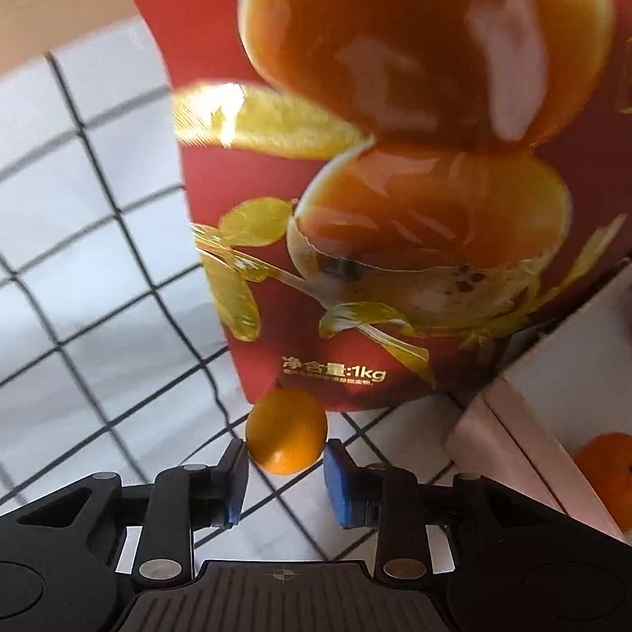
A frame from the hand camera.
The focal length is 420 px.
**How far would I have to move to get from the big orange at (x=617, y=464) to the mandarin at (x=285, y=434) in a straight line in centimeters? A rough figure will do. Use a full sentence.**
From the big orange at (x=617, y=464) to the mandarin at (x=285, y=434) it is 14 cm.

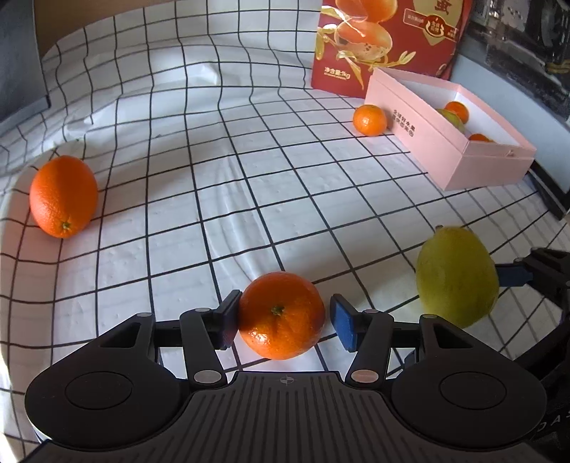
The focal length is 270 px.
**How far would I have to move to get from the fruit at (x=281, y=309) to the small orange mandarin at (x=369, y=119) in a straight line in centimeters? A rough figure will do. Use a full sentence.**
From the fruit at (x=281, y=309) to the small orange mandarin at (x=369, y=119) it is 25 cm.

